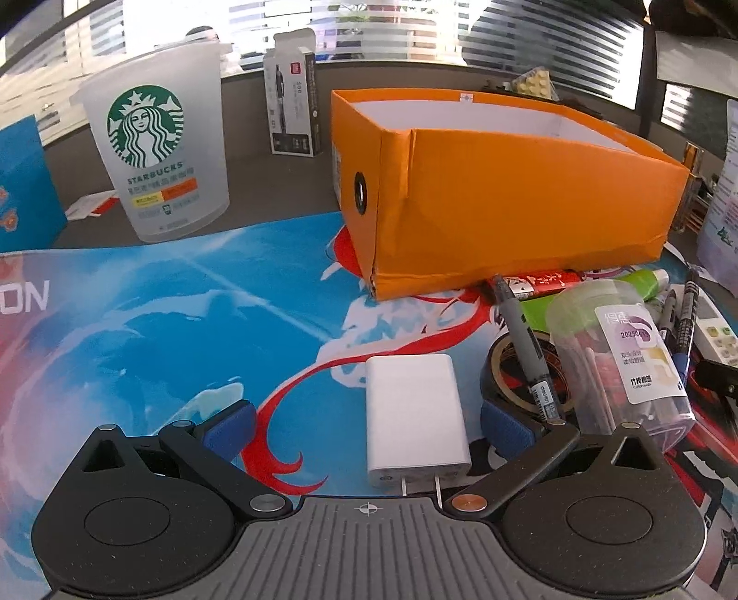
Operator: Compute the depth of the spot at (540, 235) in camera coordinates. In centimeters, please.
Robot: 20.1 cm
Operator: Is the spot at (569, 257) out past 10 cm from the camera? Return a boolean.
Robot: true
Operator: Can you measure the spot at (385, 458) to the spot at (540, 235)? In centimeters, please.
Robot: 17.2 cm
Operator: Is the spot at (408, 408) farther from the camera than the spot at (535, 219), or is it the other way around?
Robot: the spot at (535, 219)
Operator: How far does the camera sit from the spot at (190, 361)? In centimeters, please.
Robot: 17.9 cm
